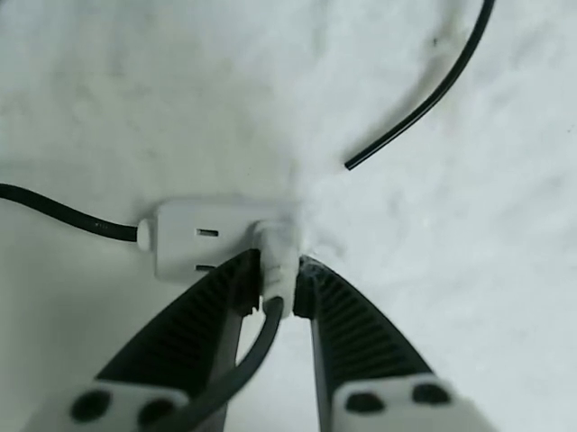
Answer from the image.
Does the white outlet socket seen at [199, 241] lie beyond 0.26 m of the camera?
no
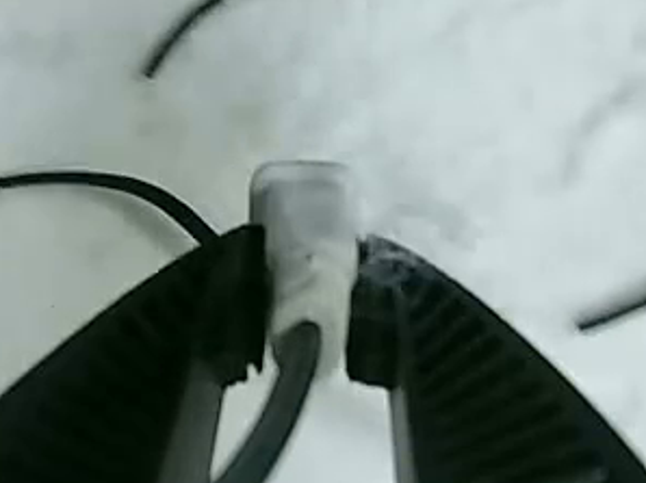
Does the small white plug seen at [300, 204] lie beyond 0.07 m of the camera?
yes
